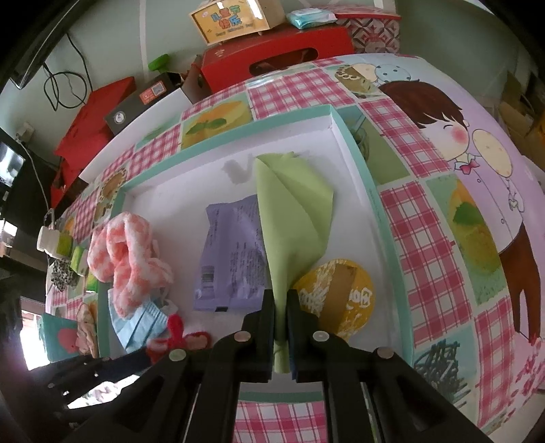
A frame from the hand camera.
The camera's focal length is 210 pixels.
Question: If I'm looking through this camera, how far away is the green cloth at (293, 211)? Roughly is fine.
Answer: 15 cm

Question: Can you estimate how far the green cloth at (293, 211) is from point (117, 341)? Roughly is fine.
Answer: 25 cm

Question: Distance from camera to point (353, 168): does it exceed 20 cm?
Answer: No

